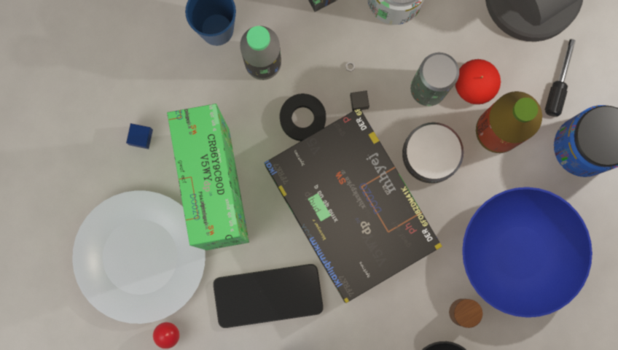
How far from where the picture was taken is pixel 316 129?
1.556m

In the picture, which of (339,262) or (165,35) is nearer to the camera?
(339,262)

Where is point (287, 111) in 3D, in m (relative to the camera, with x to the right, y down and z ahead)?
(-0.031, -0.091, 1.558)

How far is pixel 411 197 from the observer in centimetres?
149.8

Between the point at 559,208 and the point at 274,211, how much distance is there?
403 millimetres

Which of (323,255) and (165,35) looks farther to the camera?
(165,35)

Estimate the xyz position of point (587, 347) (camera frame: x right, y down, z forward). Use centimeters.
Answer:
(39.5, 24.5, 154.7)

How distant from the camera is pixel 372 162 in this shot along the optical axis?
1503mm

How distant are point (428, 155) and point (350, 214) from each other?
14.5 cm

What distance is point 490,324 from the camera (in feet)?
5.083

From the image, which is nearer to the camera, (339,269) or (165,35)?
(339,269)

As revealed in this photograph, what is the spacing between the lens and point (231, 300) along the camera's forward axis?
154.3cm

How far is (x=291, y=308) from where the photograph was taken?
1542mm

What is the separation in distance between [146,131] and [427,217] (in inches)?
16.50

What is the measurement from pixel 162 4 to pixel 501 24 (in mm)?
493

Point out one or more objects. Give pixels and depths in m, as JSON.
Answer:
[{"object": "block", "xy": [139, 135], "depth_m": 1.544}]

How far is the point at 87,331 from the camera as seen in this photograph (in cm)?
154.6

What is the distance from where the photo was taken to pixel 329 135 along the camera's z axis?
59.30 inches
